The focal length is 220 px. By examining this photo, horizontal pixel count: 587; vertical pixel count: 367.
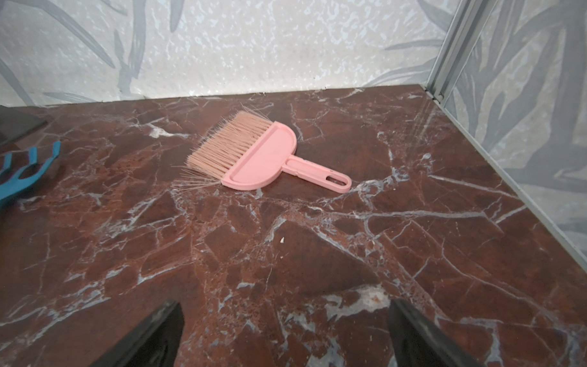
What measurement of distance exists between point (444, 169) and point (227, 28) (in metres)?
0.381

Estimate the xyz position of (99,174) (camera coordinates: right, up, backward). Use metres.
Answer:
(-0.250, 0.011, -0.267)

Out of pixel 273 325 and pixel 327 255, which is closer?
pixel 273 325

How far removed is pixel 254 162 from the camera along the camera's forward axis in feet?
0.876

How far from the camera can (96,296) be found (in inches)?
6.89

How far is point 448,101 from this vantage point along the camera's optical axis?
1.396 feet

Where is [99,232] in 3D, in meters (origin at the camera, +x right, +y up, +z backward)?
(-0.200, -0.047, -0.214)

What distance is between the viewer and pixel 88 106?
0.377m

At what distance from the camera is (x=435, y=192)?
24.1cm

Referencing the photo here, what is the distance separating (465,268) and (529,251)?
0.063 metres

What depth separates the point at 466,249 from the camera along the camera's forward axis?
200 millimetres

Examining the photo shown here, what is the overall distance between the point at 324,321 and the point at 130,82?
502 mm

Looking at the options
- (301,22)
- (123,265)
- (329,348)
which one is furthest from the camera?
(301,22)

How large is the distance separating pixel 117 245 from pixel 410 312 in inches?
9.78

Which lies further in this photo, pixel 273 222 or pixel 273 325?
pixel 273 222

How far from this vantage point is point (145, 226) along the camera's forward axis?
0.218 m

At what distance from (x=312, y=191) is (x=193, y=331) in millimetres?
160

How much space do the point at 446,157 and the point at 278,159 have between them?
206mm

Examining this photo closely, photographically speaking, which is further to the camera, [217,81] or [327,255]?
[217,81]

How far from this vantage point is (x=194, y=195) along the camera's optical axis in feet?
0.800

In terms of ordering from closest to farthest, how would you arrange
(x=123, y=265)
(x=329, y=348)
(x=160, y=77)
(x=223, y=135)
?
(x=329, y=348) < (x=123, y=265) < (x=223, y=135) < (x=160, y=77)

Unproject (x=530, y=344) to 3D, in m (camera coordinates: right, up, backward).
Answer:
(0.162, -0.103, -0.156)

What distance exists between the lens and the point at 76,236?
211mm
